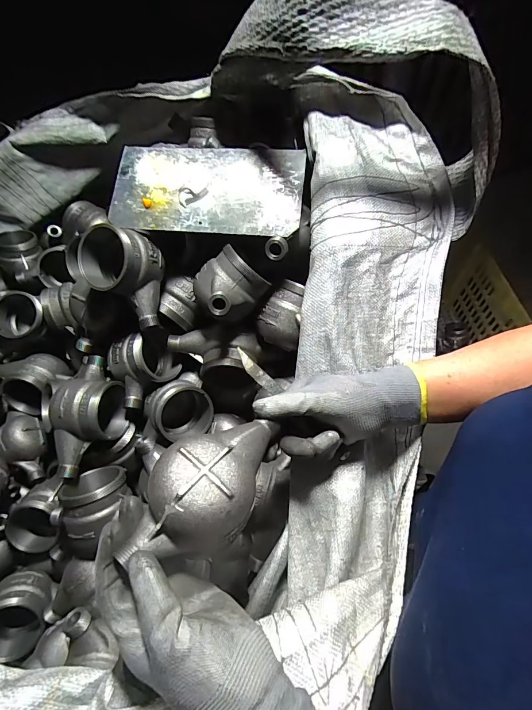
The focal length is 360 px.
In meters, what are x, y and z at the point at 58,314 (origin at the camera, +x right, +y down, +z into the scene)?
(-0.330, -0.064, 0.571)

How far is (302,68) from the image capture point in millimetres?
353

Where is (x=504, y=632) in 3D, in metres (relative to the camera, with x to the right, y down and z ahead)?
(0.102, 0.119, 0.154)

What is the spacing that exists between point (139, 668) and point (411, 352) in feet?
1.188

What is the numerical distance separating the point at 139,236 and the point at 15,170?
1.403ft

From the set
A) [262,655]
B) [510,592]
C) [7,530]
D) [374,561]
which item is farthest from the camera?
[7,530]

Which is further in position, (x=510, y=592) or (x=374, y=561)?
(x=374, y=561)

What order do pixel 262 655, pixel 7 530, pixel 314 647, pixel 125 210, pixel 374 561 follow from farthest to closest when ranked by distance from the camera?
pixel 7 530, pixel 125 210, pixel 374 561, pixel 314 647, pixel 262 655

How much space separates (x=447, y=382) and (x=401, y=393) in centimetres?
4.4

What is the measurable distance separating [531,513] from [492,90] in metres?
0.351

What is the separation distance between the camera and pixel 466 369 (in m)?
0.333

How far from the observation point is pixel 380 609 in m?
0.323

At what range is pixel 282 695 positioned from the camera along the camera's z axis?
0.218m

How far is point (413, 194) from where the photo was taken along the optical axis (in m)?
0.430

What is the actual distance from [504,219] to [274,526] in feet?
5.239

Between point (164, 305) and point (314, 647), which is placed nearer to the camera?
point (314, 647)

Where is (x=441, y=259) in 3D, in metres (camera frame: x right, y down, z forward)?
(0.199, -0.108, 0.406)

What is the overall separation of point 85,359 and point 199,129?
0.386 metres

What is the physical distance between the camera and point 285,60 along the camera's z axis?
349 millimetres

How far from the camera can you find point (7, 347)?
2.069 feet

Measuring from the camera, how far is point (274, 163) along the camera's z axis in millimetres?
456

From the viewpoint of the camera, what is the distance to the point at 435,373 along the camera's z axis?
0.339m

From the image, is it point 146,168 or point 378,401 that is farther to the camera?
point 146,168
